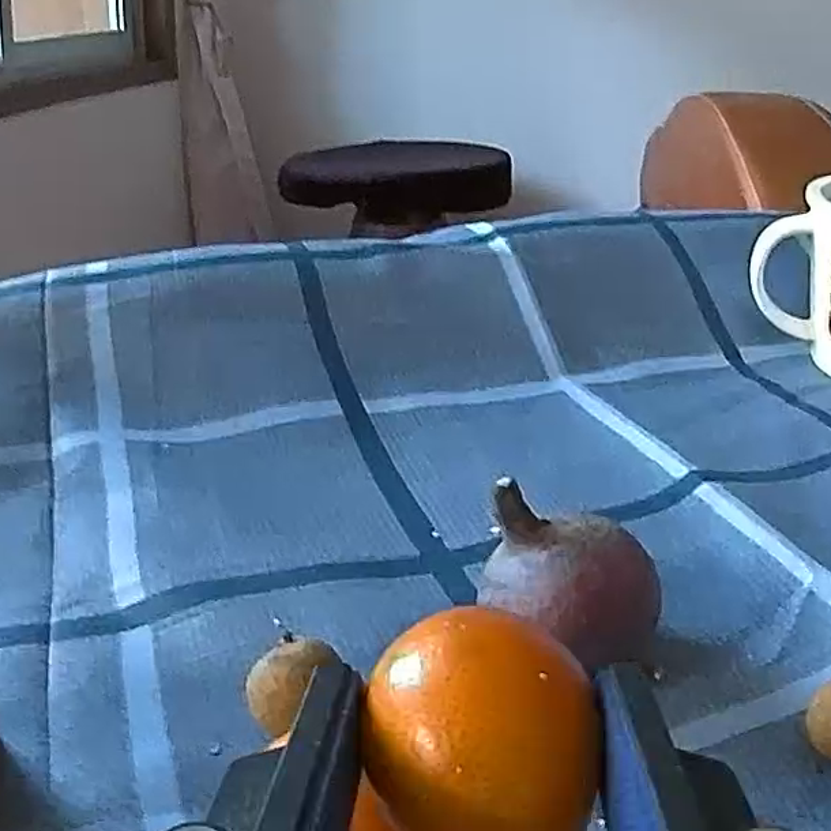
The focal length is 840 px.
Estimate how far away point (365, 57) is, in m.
2.306
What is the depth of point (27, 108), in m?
1.502
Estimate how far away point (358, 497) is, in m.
0.309
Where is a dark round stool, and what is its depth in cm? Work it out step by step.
Position in the image: (405, 185)
Edge pixels: (278, 188), (511, 188)
Size in pixels = 511 - 278 = 233 px
Actual size ≈ 59.0 cm
Distance = focal length · actual size / size in pixels = 840 · 59.0 / 233 = 212.7 cm
